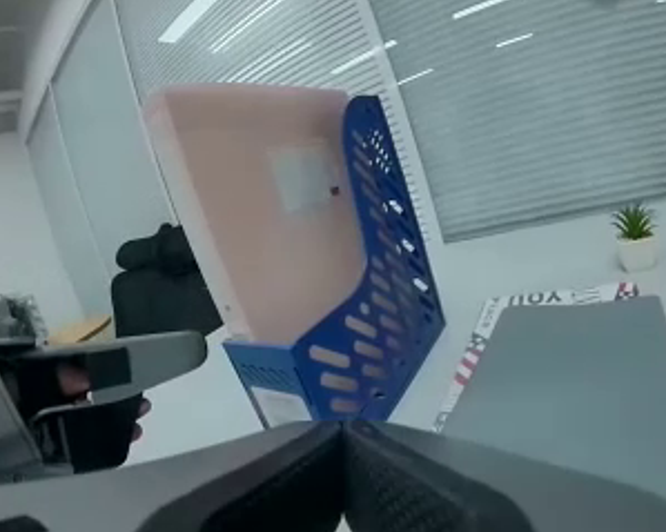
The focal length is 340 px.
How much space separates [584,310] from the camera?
261 millimetres

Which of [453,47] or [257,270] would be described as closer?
[257,270]

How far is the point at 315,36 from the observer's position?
0.820 m

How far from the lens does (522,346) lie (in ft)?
0.832

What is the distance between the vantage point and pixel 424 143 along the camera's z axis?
30.95 inches

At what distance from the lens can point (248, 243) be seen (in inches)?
10.01

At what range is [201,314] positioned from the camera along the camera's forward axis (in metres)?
1.095

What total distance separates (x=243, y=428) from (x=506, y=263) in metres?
0.498

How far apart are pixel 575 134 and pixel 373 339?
2.246 feet

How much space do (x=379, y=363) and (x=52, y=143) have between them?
8.986 ft

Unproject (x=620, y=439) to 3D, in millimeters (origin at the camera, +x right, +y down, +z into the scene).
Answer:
(153, 95, 136)

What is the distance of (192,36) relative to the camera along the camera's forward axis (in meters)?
1.028

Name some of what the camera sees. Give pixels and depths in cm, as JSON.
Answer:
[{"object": "grey folder", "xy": [582, 390], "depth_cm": 18.2}]

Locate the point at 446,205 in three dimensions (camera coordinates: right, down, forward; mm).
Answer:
(285, -151, 812)

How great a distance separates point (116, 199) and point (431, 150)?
5.386 ft

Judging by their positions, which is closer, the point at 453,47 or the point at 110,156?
the point at 453,47

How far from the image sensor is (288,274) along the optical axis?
27.6 cm
